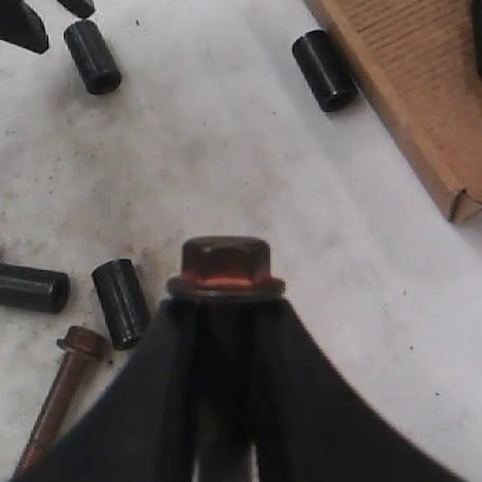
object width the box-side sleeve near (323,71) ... 18 mm
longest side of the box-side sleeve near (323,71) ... 38 mm
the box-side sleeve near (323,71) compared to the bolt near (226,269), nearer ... the bolt
